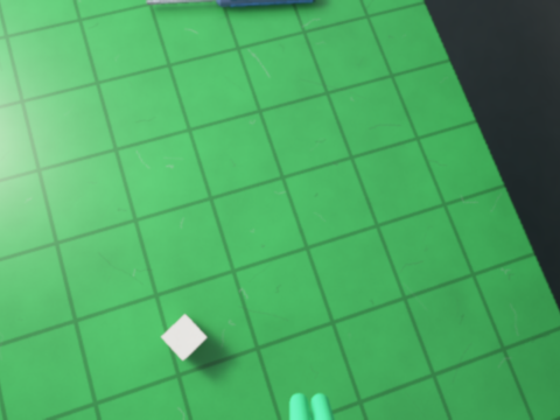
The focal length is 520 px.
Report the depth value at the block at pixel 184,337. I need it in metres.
~0.311 meters
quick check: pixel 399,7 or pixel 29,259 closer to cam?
pixel 29,259
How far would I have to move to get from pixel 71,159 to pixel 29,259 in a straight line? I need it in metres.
~0.071 meters
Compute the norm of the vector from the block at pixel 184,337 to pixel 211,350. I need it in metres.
~0.026 meters
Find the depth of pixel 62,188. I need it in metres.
~0.344 meters
